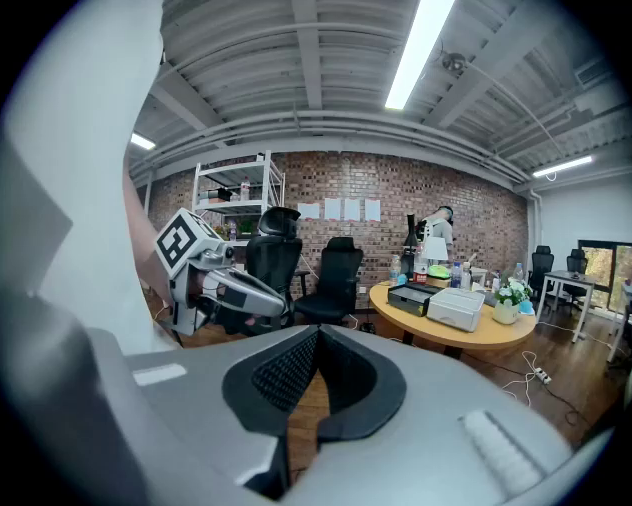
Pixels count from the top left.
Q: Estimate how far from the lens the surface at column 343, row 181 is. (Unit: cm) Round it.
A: 195
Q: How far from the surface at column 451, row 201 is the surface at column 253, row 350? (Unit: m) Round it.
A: 2.86
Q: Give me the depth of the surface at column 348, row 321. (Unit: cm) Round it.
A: 179
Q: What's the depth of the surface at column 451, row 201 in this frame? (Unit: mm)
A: 1798
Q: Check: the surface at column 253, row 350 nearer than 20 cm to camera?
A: Yes
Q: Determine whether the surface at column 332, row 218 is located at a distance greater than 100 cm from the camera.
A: Yes
